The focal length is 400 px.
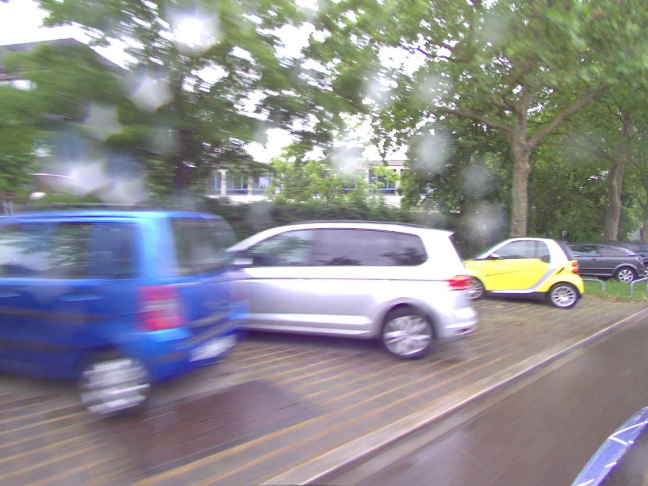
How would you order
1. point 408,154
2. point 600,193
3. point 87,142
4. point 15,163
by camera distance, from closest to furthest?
1. point 87,142
2. point 15,163
3. point 408,154
4. point 600,193

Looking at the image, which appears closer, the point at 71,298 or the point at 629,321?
the point at 71,298

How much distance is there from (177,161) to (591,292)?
36.1ft

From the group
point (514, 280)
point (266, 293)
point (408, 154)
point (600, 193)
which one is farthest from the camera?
point (600, 193)

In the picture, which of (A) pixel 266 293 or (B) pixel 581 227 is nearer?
(A) pixel 266 293

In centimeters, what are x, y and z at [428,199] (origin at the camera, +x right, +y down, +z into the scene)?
(492, -200, 1932)

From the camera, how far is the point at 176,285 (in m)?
3.14

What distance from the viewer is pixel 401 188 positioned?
845 inches

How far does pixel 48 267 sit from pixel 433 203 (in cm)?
1796

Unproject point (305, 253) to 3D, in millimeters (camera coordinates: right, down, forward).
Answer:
(-239, 131, 5169)

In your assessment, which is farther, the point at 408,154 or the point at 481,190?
the point at 408,154

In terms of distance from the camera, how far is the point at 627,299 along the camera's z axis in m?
10.6

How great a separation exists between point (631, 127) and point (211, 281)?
2366 cm

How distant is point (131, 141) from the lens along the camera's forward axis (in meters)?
8.00

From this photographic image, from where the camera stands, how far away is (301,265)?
201 inches

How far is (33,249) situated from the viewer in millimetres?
3316

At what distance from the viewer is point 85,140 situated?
6.62 metres

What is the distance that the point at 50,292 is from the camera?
318 centimetres

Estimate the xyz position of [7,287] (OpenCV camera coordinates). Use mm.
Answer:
(-2695, 364, 3271)

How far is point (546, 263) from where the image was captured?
9276 mm

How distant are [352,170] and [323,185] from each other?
2.11 m

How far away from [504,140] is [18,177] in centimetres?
2053

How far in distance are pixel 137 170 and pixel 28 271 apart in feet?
20.2
